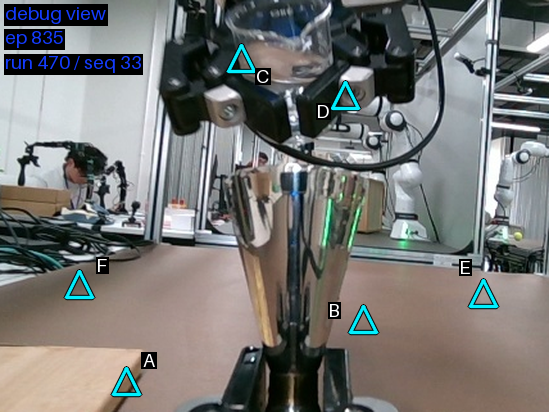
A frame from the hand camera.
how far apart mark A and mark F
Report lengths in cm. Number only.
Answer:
46.4
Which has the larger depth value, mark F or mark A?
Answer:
mark F
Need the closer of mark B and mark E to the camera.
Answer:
mark B
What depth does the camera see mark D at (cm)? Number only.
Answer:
31.1
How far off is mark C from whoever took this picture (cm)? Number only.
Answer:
29.6
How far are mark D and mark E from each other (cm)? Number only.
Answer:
84.2
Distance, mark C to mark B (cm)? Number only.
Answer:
48.4
